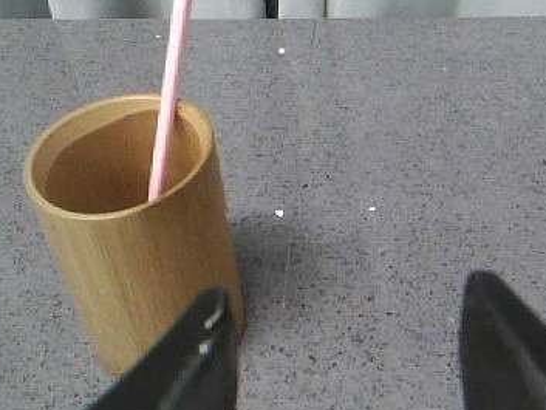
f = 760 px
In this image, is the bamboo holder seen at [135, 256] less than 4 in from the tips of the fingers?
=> Nope
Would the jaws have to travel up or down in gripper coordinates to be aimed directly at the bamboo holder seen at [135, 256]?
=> Down
